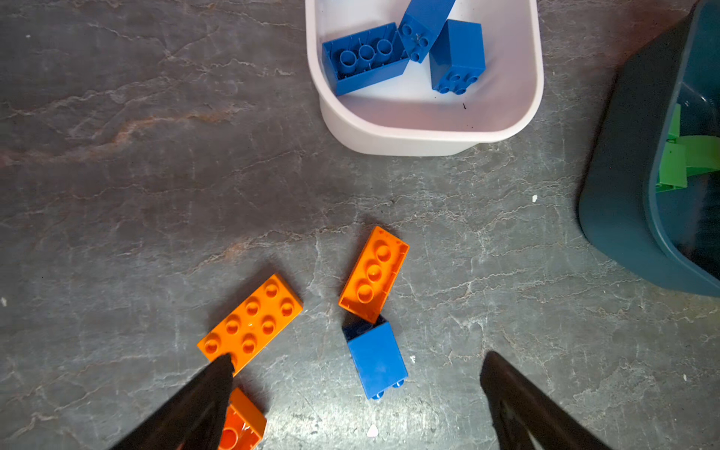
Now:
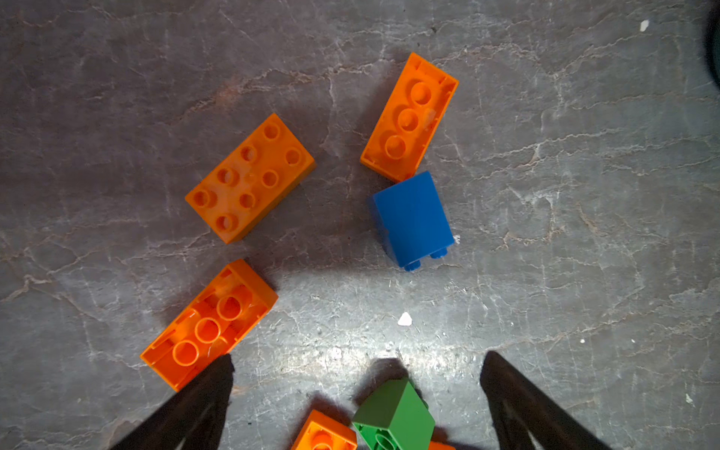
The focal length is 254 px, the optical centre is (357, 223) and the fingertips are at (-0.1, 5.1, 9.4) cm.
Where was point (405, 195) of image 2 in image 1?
[371, 341]
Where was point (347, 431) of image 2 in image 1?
out of view
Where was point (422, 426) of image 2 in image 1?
out of view
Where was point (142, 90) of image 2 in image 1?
[165, 247]
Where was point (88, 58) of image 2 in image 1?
[123, 223]
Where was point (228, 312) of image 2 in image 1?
[225, 443]
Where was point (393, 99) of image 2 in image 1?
[364, 256]
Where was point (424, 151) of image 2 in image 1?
[386, 296]
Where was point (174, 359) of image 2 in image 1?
out of view
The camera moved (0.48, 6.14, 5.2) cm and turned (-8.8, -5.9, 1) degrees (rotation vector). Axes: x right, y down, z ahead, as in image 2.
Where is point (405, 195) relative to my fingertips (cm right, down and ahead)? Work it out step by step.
In image 1: (371, 341)
Lens distortion: small, but non-square pixels can throw off triangulation
Depth ≈ 13.0 cm
Right of the camera = (x - centre x) * depth / focal length = (405 - 357) * 13.0 / 254 = 2.5 cm
Down from the camera = (y - centre y) * depth / focal length = (195 - 223) * 13.0 / 254 = -1.4 cm
From the fingertips = (right, down, depth) - fingertips = (2.5, -1.4, 13.0) - (-0.1, 5.1, 9.4) = (2.6, -6.5, 3.6) cm
Would closing now pinch that exact spot? no
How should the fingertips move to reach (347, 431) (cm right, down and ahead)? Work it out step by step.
In image 1: out of view, so can't triangulate
Depth ≈ 15.4 cm
Right of the camera ≈ -0.6 cm
Down from the camera ≈ 11.8 cm
From the fingertips = (right, down, depth) - fingertips = (-0.6, 11.8, 15.4) - (-0.1, 5.1, 9.4) = (-0.5, 6.7, 6.0) cm
Would closing now pinch that exact spot? no
